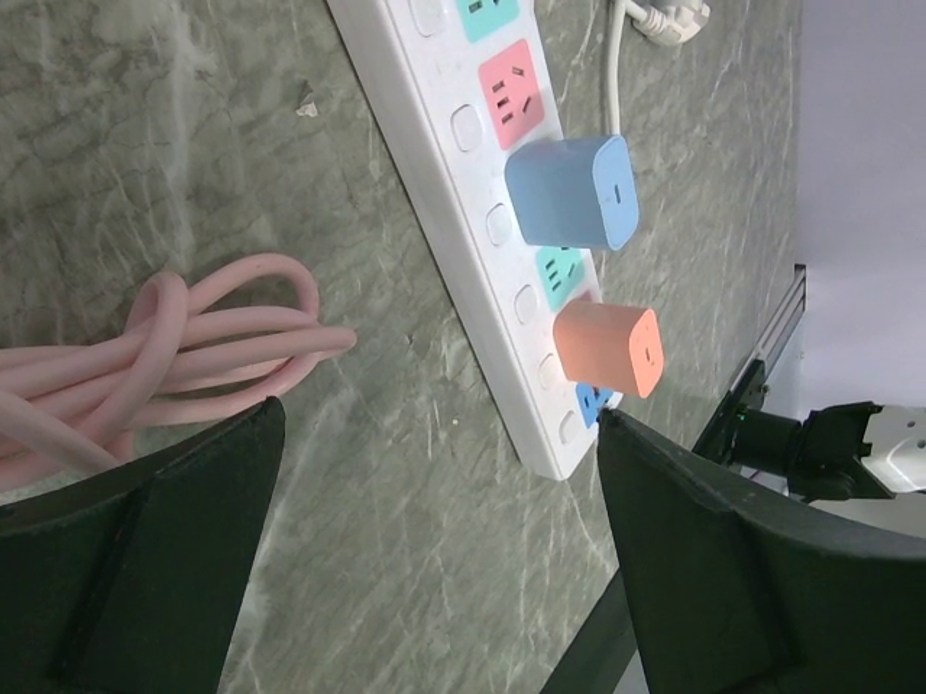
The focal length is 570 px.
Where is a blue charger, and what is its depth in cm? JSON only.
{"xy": [570, 187], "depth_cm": 21.7}
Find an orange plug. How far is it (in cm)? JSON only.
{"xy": [609, 346], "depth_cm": 26.2}
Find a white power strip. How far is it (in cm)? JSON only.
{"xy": [452, 71], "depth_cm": 20.4}
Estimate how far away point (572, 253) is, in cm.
28.2
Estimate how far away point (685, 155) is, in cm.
42.7
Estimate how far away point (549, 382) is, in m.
0.287
